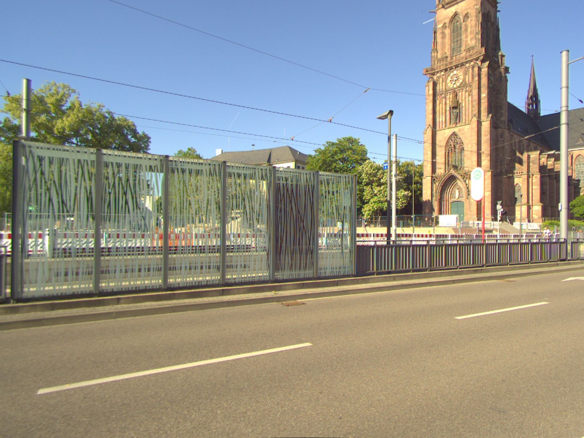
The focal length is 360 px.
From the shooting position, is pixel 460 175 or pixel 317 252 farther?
pixel 460 175

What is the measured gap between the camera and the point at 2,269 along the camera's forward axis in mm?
6257

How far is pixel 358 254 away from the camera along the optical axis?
978cm

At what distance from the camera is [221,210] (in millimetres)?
7988

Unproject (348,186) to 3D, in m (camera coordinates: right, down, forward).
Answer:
(1.53, -0.84, 9.64)

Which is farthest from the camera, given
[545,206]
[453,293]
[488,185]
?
[545,206]

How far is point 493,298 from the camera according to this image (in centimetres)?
773

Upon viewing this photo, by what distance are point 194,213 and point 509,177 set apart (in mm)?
77592

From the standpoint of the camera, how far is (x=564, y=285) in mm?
9289

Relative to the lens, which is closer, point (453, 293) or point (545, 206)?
point (453, 293)

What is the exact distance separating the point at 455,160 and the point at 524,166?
12857 mm

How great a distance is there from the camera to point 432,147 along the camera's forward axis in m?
71.9

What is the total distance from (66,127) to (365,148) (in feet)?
158

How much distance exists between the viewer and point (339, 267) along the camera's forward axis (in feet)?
31.6

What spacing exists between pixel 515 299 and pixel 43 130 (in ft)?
189

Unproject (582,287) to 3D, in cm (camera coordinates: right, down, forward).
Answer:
(746, 169, 888)

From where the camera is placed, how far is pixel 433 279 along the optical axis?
1029 centimetres

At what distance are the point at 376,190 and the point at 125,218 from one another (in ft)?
196

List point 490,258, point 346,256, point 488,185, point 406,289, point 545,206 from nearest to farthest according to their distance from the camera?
point 406,289 < point 346,256 < point 490,258 < point 488,185 < point 545,206

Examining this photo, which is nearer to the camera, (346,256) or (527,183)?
(346,256)

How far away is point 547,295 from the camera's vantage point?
798 cm

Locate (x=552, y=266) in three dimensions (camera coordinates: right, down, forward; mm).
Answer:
(10063, 1773, 13439)

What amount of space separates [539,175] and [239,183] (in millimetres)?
81048
